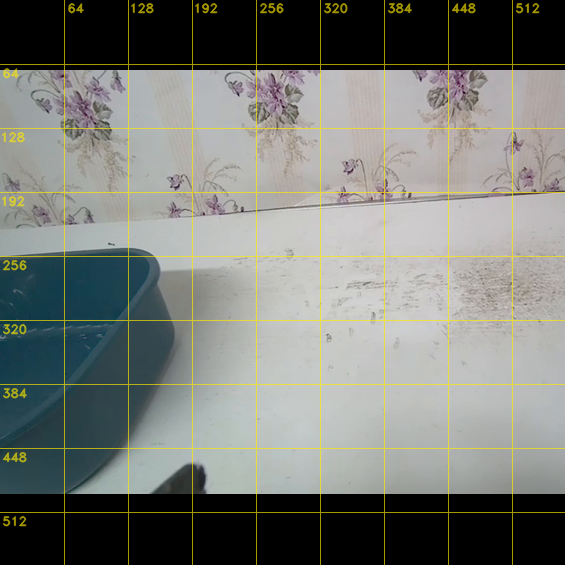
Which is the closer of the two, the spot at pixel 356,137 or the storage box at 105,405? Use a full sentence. Measured from the camera, the closer of the spot at pixel 356,137 and the storage box at 105,405 is the storage box at 105,405.
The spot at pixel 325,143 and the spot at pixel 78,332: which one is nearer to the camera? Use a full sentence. Between the spot at pixel 78,332 and the spot at pixel 325,143, the nearer to the camera turns out to be the spot at pixel 78,332.
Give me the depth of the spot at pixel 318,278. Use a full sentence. The spot at pixel 318,278 has a depth from the camera of 35.8 cm.
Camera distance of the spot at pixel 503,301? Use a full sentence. The z-distance from the camera to the spot at pixel 503,301 is 27.5 cm.
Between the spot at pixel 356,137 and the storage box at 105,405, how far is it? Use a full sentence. As the crow flies, the storage box at 105,405 to the spot at pixel 356,137 is 37.4 cm.
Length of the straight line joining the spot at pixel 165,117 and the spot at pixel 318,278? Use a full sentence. Taking depth into account, the spot at pixel 165,117 and the spot at pixel 318,278 are 29.7 cm apart.
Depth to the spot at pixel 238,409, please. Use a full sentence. The spot at pixel 238,409 is at a depth of 26.5 cm.
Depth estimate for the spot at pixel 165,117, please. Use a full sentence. From the lens, the spot at pixel 165,117 is about 51.2 cm away.
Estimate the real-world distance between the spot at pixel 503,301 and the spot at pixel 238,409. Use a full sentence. The segment joining the spot at pixel 503,301 and the spot at pixel 238,409 has a length of 21.6 cm.
